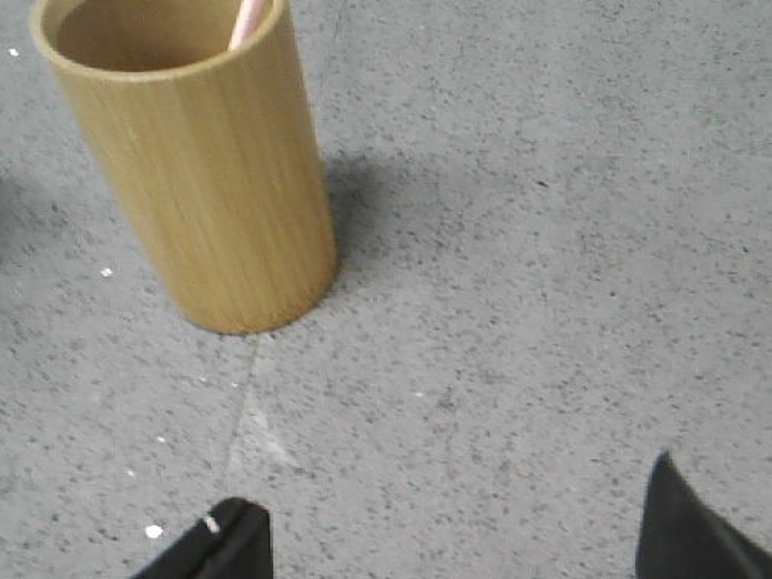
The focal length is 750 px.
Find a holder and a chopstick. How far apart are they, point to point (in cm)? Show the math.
Holder: pixel (203, 151), depth: about 24.8 cm
Chopstick: pixel (252, 13), depth: about 25.6 cm
Difference across the image: about 5.0 cm
Depth difference = 25.6 - 24.8 = 0.8 cm
Straight-line distance = sqrt(difference across the image^2 + depth difference^2) = sqrt(5.0^2 + 0.8^2) = 5.1 cm
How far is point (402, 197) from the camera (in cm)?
37.7
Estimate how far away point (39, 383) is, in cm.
32.1
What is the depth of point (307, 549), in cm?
27.5
